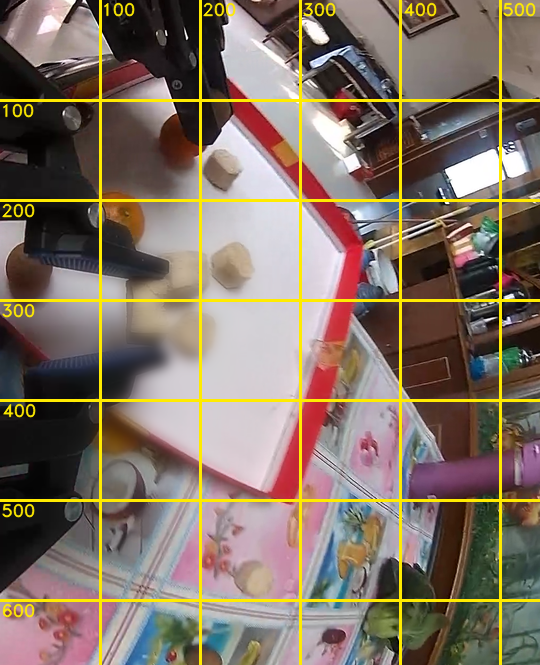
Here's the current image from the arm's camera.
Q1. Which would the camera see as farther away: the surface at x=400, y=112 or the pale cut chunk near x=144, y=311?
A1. The more distant is the surface at x=400, y=112.

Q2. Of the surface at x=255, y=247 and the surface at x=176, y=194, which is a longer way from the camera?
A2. The surface at x=255, y=247 is the more distant one.

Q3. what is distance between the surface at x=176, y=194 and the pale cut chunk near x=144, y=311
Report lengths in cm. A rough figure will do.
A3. It comes to 12 centimetres.

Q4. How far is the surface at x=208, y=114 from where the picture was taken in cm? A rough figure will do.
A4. 13 centimetres from the camera.

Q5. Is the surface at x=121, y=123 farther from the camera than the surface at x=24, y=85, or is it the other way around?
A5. The farther one is the surface at x=121, y=123.

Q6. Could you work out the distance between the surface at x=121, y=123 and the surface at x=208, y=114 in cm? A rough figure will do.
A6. Roughly 9 centimetres.

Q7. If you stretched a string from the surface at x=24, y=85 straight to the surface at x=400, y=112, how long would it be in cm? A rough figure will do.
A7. Approximately 528 centimetres.

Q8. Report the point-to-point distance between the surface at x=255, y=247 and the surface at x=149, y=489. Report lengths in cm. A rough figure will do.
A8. Straight line: 18 centimetres.

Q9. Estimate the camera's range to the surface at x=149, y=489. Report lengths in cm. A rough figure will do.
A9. Estimated at 15 centimetres.

